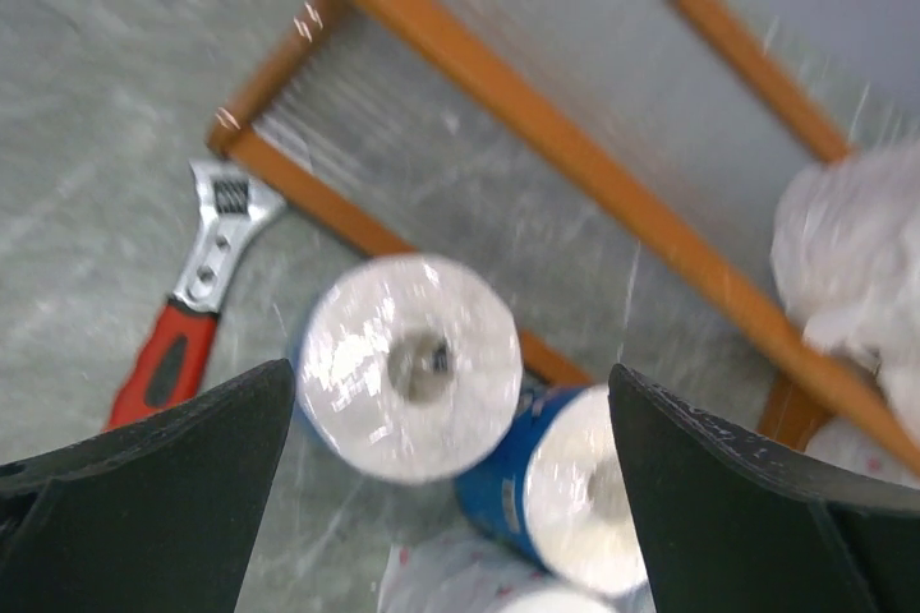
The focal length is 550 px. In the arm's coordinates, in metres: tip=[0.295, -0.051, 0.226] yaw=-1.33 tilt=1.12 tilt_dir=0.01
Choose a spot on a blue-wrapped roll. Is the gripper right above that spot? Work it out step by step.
Blue-wrapped roll: at (412, 364)
Going straight down, the gripper lands at: (352, 387)
Error right in the picture: about 0.027 m
Error up in the picture: about 0.011 m
Picture right, in the arm's axes = (cos(yaw), sin(yaw)) = (cos(-1.33), sin(-1.33)) = (0.238, -0.971)
Picture up, in the arm's axes = (-sin(yaw), cos(yaw)) = (0.971, 0.238)
Move = error right * picture right + error up * picture up = 0.027 * (0.238, -0.971) + 0.011 * (0.971, 0.238) = (0.017, -0.024) m
New position = tip + move = (0.295, -0.051) + (0.017, -0.024) = (0.312, -0.075) m
Distance to move = sqrt(0.017^2 + (-0.024)^2) = 0.029 m
Lined up (within 0.02 m)? 0.029 >= 0.02, so no
